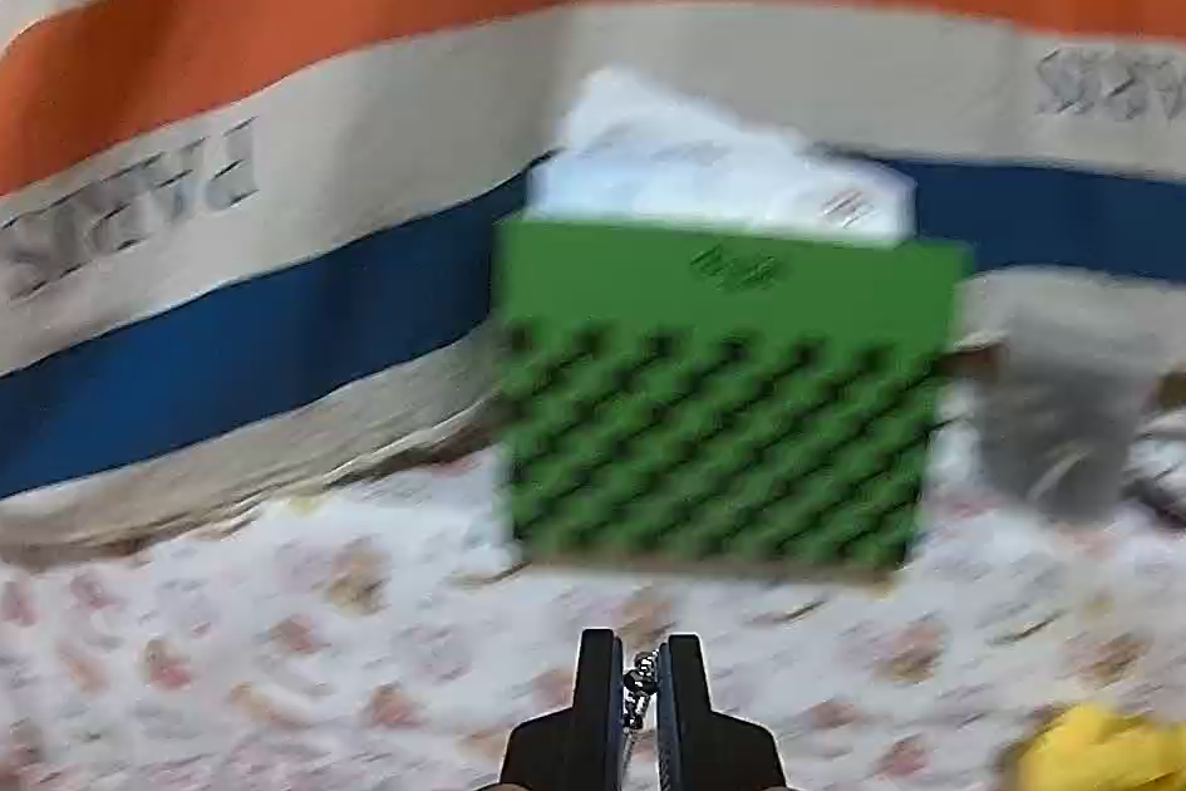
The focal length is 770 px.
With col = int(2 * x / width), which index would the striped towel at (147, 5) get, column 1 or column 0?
column 0
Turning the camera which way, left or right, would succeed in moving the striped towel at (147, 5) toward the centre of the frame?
left
